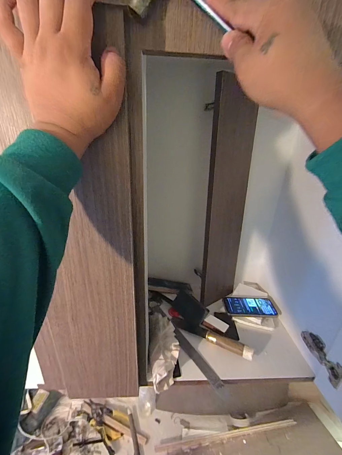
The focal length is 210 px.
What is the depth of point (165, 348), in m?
0.520
